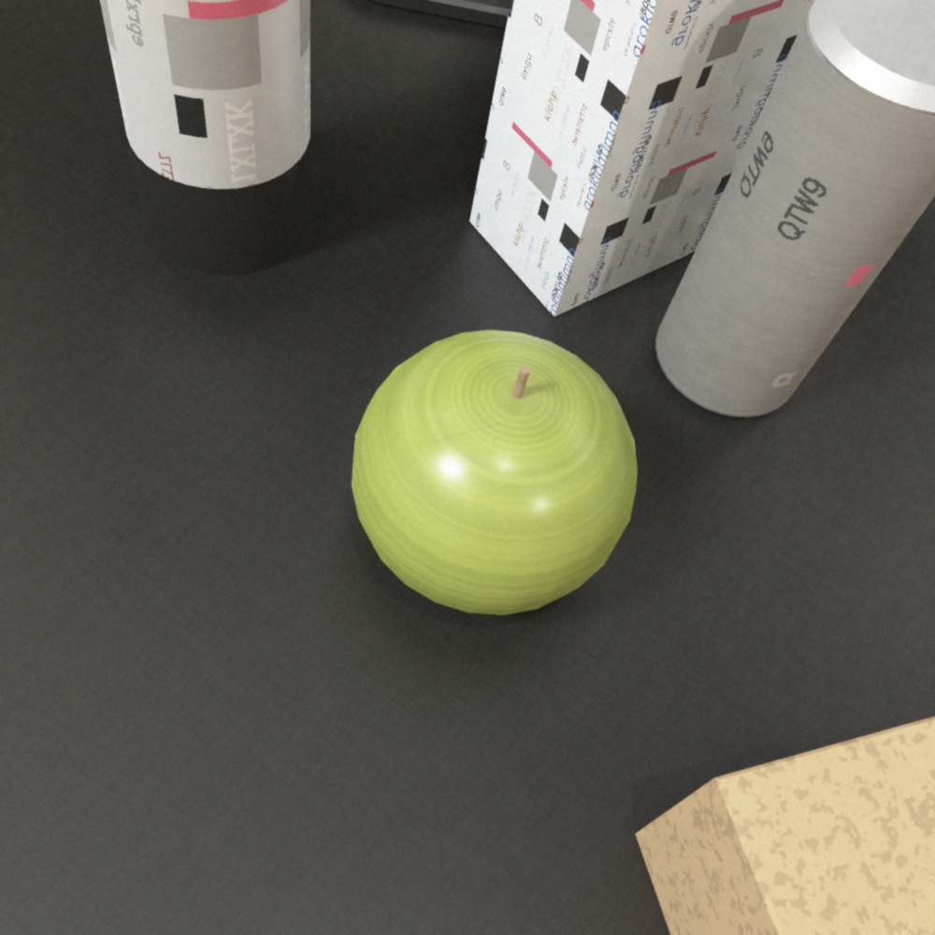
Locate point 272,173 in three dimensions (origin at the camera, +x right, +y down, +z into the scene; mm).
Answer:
(-63, -96, 308)

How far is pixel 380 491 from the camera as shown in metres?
0.240

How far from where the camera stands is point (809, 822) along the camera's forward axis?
0.200 meters

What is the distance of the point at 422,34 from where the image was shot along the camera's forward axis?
428 millimetres

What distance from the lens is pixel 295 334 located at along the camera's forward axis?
0.327 m

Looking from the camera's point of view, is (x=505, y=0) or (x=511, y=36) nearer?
(x=511, y=36)

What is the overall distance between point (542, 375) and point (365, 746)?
0.363 ft

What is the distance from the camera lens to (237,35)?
0.261 metres

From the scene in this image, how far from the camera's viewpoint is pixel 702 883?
218 mm

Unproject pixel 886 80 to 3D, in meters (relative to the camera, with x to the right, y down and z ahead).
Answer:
(0.099, -0.092, 0.224)

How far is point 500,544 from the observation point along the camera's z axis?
23.0 cm

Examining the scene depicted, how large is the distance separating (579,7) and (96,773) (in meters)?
0.246

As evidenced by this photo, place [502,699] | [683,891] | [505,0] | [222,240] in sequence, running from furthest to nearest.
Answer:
[505,0], [222,240], [502,699], [683,891]

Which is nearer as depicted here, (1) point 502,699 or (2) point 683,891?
(2) point 683,891

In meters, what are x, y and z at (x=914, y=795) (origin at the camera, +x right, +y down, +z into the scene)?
(0.098, 0.072, 0.206)

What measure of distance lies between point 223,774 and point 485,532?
96mm

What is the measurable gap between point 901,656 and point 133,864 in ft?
0.750

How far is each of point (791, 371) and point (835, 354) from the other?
59 mm

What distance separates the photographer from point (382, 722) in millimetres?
260

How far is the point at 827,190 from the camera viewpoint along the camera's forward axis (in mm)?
249

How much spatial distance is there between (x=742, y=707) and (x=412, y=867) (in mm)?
106

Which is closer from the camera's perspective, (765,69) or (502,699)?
(502,699)

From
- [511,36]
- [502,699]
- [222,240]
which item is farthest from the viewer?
[222,240]
